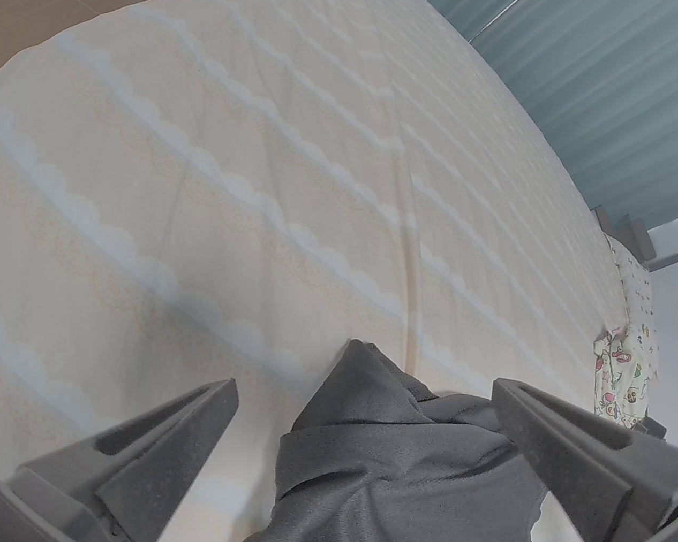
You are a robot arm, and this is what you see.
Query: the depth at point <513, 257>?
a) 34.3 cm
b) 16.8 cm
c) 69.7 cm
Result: a
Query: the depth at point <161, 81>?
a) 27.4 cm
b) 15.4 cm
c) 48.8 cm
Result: b
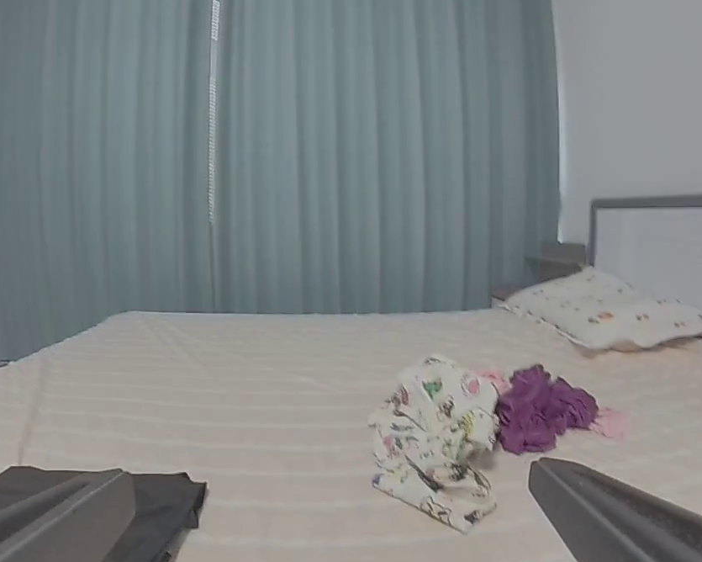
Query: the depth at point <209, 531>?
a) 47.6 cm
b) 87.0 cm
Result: a
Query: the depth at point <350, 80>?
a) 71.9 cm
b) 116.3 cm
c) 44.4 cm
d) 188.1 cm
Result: d
